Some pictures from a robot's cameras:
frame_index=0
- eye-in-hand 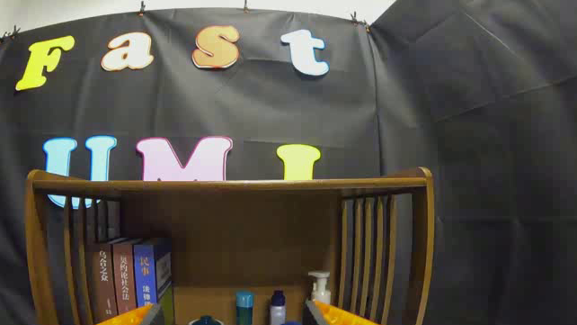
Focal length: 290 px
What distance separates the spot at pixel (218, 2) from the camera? 1.42 meters.
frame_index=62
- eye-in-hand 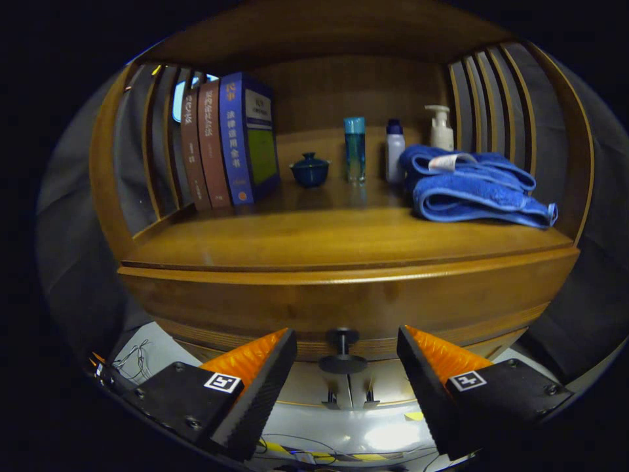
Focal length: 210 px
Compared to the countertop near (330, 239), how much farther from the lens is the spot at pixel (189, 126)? 0.09 meters.
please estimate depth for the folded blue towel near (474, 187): 0.15 meters.
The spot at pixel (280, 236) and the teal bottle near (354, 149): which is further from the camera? The teal bottle near (354, 149).
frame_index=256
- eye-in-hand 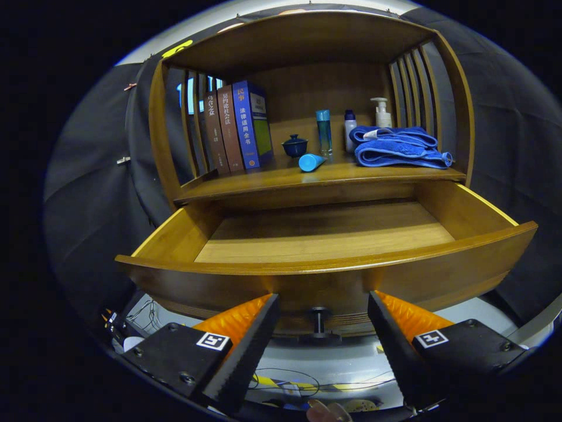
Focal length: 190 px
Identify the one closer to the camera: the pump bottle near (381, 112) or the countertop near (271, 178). The countertop.
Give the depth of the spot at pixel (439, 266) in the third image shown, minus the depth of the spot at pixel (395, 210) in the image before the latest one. -0.13 meters.
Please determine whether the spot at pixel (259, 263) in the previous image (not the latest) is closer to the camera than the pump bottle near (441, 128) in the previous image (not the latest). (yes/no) Yes.
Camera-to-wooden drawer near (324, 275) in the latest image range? 0.12 meters.
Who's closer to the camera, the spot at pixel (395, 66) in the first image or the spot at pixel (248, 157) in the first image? The spot at pixel (248, 157) in the first image.
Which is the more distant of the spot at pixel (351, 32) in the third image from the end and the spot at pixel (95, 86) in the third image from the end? The spot at pixel (351, 32) in the third image from the end.
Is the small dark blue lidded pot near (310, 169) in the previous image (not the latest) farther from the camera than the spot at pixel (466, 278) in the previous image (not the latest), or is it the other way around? The small dark blue lidded pot near (310, 169) in the previous image (not the latest).
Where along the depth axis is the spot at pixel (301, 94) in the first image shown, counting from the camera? 1.29 meters.
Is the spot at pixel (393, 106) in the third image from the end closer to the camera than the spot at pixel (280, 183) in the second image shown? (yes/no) No.
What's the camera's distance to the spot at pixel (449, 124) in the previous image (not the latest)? 0.33 meters.
